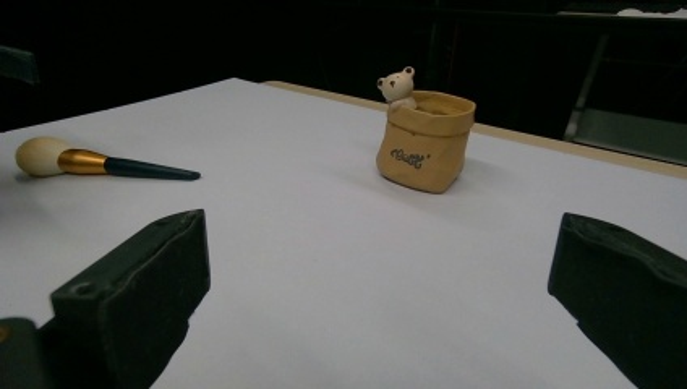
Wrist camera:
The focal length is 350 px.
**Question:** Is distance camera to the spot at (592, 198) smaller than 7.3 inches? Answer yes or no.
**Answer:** no

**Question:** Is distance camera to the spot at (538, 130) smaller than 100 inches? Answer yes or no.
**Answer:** yes

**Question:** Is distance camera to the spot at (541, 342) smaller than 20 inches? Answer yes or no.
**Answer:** yes

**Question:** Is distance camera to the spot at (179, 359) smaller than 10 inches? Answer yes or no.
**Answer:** yes

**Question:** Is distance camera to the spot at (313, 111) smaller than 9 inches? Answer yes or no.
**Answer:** no

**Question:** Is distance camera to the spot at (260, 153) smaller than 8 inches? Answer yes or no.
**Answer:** no

